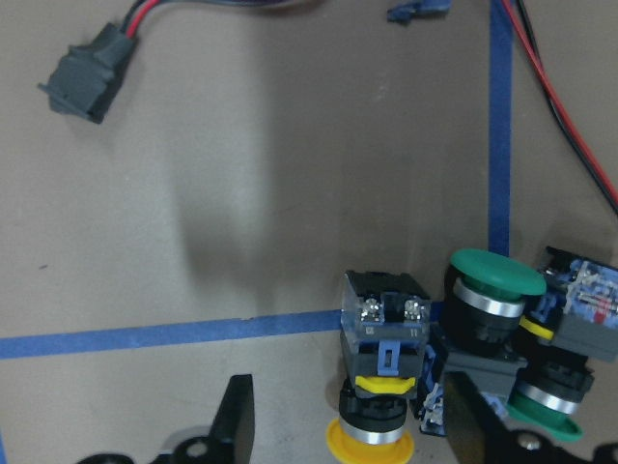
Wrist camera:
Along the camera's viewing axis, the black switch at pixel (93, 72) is 17 cm out.
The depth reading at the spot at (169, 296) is 20 cm.
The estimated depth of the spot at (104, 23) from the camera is 18 cm.
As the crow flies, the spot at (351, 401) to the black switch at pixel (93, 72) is 16 cm.
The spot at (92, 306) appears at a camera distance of 20 cm.
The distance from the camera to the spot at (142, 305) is 20 cm.
